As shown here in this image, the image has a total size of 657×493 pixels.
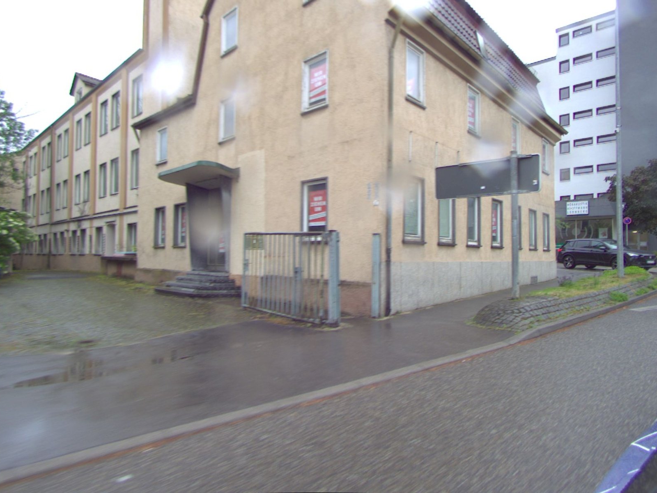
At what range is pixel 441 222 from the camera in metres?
10.5

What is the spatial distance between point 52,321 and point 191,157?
7636 mm

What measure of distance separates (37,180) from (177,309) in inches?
1341

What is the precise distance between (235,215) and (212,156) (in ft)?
7.89

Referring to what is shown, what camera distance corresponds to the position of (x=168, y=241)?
15.2 m

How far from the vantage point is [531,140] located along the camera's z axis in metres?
15.8

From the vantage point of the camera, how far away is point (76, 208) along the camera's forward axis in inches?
1075

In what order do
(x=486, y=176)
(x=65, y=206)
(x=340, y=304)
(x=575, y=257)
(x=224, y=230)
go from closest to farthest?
1. (x=340, y=304)
2. (x=486, y=176)
3. (x=224, y=230)
4. (x=575, y=257)
5. (x=65, y=206)

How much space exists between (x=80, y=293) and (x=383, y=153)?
411 inches

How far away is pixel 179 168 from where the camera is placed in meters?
12.1

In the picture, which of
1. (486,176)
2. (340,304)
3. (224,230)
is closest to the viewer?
(340,304)

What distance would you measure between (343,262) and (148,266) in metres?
10.3

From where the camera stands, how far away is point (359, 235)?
9.08m

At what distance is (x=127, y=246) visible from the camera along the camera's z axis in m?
21.0

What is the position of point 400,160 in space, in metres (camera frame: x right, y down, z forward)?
(1.59, -1.85, 9.09)

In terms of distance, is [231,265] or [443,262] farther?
[231,265]

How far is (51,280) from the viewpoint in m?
17.2

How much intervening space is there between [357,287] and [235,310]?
280 cm

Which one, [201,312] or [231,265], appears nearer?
[201,312]

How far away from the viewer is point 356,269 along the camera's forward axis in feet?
30.0

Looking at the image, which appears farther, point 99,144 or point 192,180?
point 99,144

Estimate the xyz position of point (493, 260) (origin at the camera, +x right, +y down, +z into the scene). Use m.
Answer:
(5.13, 0.41, 12.83)

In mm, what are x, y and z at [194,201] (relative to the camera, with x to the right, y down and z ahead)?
(-4578, -1493, 13784)
